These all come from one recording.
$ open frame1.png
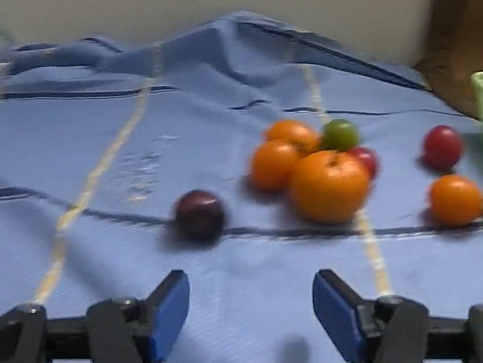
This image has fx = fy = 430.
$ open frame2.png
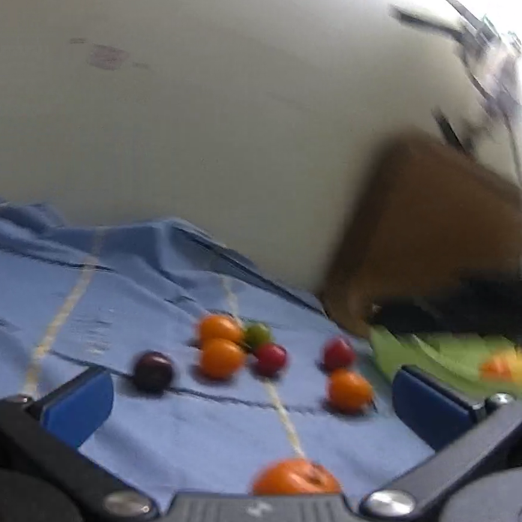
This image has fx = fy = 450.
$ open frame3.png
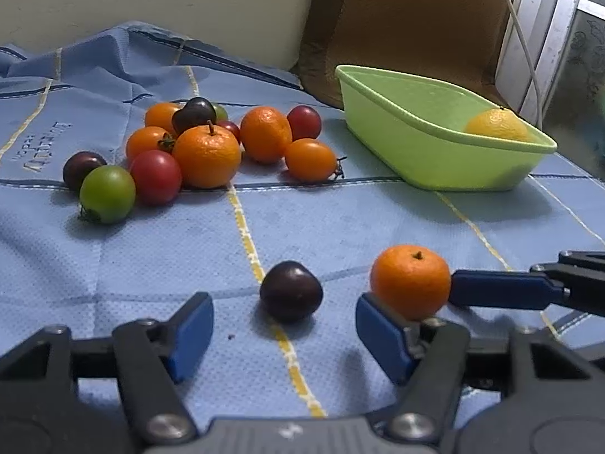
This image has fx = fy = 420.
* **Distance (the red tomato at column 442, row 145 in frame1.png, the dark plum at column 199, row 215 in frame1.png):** 17.2 centimetres
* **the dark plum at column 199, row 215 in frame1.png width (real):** 2.6 centimetres
